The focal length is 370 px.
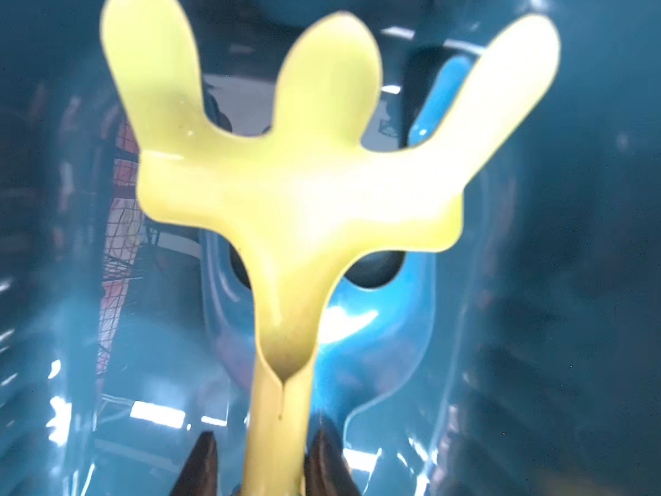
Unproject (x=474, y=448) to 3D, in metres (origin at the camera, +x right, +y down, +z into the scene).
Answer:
(0.051, 0.069, 0.150)

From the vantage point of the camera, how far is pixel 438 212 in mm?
90

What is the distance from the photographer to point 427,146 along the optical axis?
0.086m

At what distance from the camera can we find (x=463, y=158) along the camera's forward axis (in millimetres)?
87

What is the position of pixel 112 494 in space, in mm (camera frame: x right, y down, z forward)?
(-80, 84, 123)

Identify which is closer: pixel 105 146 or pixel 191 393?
pixel 105 146

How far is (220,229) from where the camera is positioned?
0.263 feet

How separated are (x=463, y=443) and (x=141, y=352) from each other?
0.397ft

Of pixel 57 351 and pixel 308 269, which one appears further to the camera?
pixel 57 351

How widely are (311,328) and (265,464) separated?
0.091 feet

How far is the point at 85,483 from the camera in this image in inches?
4.72

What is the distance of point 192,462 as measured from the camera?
0.254 ft

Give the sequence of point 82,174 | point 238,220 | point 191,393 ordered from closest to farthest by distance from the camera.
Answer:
point 238,220 → point 82,174 → point 191,393

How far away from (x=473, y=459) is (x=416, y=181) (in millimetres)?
113

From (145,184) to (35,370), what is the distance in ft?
0.280

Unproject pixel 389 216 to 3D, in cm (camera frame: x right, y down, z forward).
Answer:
(1.2, -0.7, 8.7)

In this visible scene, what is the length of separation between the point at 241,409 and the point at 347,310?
0.168 feet

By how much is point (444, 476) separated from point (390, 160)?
0.122 m

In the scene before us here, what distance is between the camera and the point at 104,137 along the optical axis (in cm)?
10.2

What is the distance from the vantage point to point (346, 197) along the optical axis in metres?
0.084

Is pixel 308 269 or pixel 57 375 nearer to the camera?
pixel 308 269

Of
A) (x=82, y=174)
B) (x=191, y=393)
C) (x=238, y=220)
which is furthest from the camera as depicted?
(x=191, y=393)

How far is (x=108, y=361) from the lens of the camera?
0.114m
